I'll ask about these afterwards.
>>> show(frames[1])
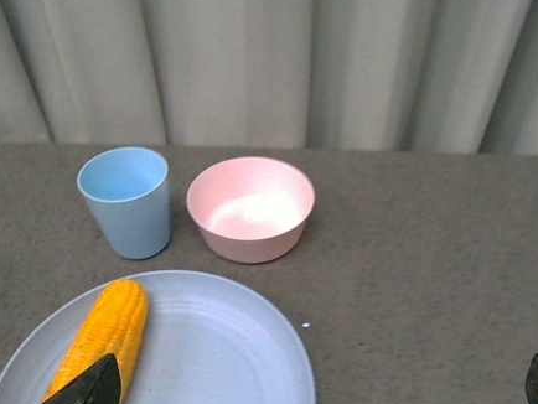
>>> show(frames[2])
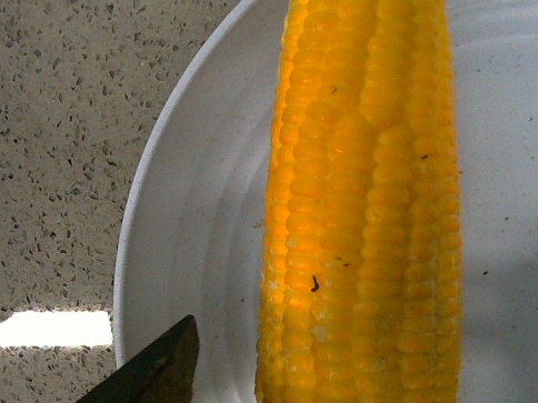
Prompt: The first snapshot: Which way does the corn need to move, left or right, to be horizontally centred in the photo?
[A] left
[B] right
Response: B

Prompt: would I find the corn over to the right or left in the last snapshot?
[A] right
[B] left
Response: A

